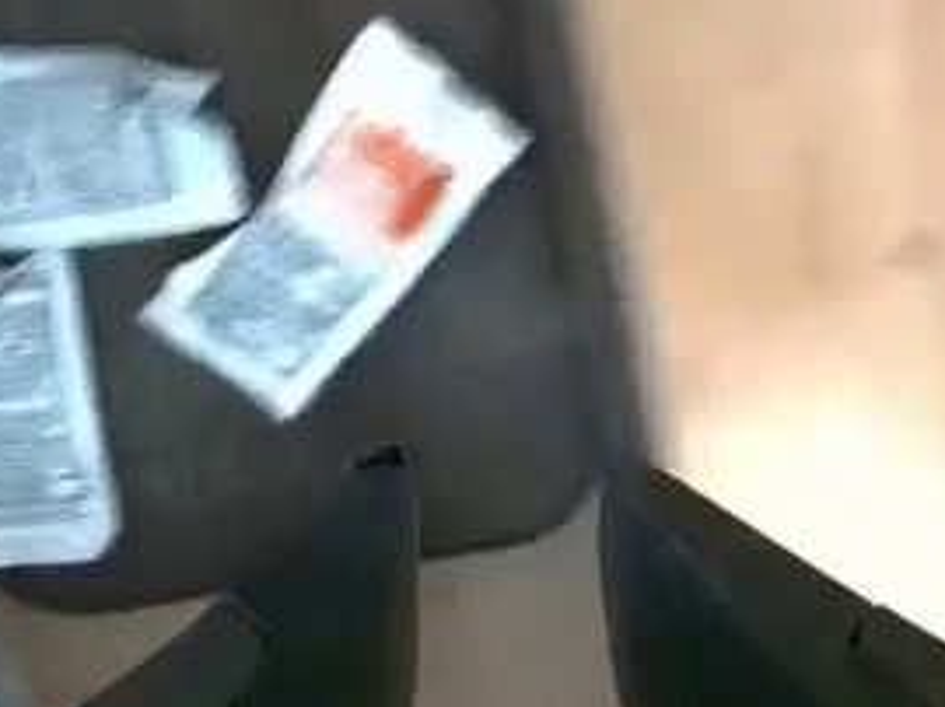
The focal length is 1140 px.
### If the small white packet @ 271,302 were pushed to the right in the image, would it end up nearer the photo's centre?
yes

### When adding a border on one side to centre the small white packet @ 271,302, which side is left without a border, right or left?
right

